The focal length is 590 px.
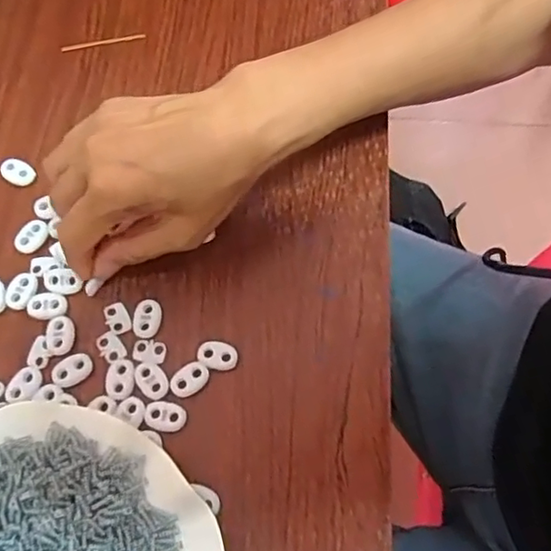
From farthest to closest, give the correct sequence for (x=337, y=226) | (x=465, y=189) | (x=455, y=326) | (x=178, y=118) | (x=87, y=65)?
(x=465, y=189), (x=455, y=326), (x=87, y=65), (x=337, y=226), (x=178, y=118)

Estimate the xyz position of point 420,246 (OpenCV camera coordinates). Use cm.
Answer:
(12.3, -2.4, 50.3)

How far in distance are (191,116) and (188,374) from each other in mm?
140

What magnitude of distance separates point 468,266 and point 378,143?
0.511 feet

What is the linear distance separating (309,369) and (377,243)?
9.0 centimetres

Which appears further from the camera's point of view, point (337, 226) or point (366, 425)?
point (337, 226)

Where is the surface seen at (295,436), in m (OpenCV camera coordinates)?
(0.011, 0.088, 0.323)

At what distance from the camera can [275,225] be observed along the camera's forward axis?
37.1cm

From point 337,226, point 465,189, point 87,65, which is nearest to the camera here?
point 337,226

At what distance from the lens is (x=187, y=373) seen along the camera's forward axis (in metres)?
0.333

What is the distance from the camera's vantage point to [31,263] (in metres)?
0.359

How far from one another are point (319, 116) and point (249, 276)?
103 mm

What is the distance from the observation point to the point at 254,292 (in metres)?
0.353

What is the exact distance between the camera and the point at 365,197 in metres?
0.377

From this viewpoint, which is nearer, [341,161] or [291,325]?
[291,325]

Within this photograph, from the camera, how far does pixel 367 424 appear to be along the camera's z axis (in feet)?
1.075

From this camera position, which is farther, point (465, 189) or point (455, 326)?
point (465, 189)

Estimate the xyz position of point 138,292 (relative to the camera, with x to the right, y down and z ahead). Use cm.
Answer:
(-8.2, 1.0, 35.3)

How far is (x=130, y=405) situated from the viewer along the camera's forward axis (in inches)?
12.81

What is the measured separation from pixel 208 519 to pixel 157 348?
0.324 feet

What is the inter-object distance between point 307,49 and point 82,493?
261 millimetres

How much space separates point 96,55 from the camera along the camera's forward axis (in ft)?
1.369

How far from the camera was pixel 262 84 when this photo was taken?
12.21 inches
